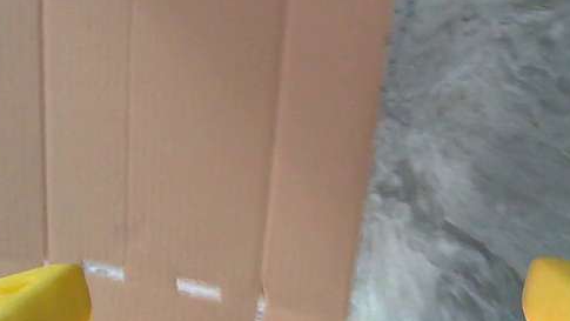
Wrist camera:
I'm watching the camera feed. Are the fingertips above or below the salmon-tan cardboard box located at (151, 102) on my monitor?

below

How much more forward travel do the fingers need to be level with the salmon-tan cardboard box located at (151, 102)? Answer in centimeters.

10.2

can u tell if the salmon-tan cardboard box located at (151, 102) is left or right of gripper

left

